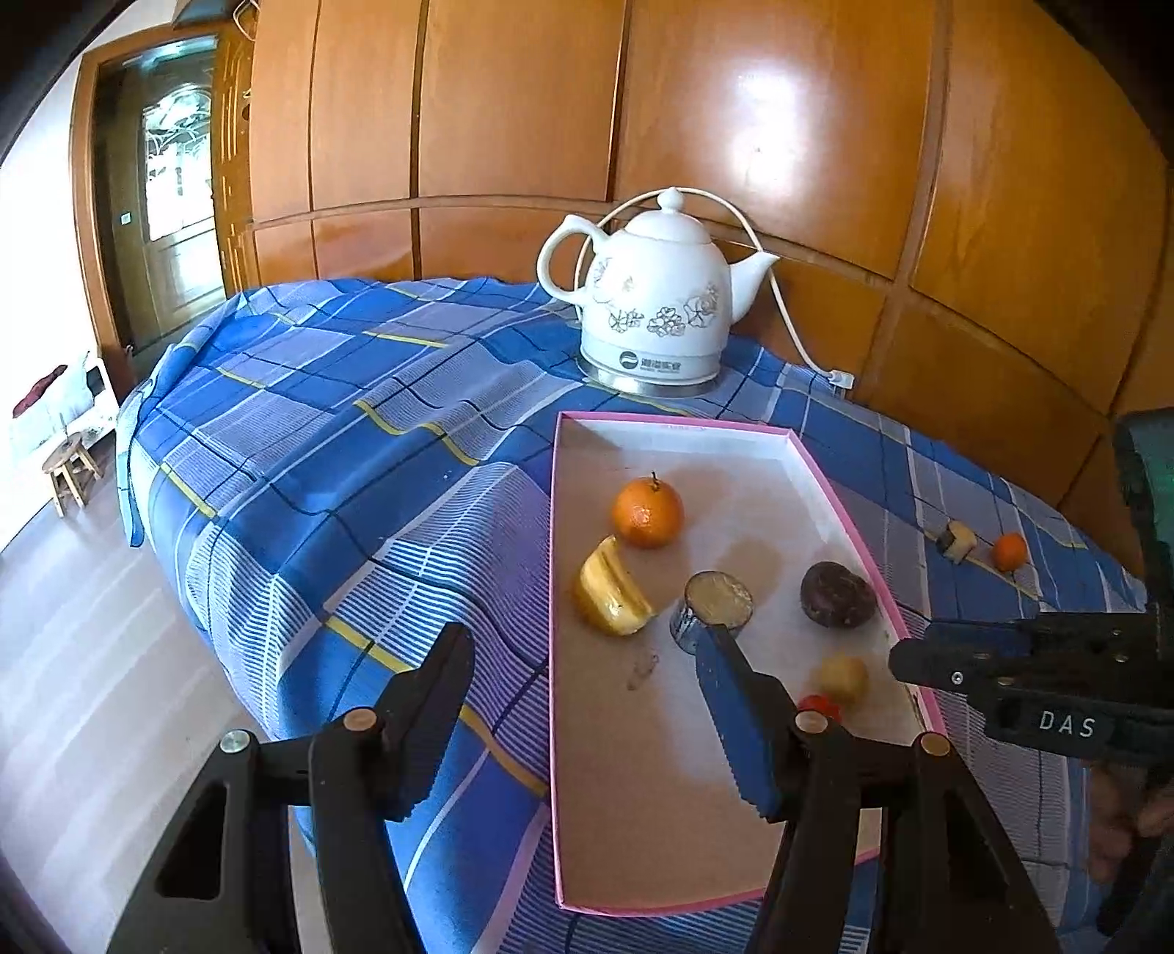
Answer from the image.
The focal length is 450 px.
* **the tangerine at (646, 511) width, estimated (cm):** 4
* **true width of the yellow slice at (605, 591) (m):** 0.03
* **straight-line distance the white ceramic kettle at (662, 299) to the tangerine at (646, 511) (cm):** 21
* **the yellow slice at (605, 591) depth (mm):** 206
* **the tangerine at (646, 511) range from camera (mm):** 245
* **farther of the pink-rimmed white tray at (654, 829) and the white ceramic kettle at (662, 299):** white ceramic kettle
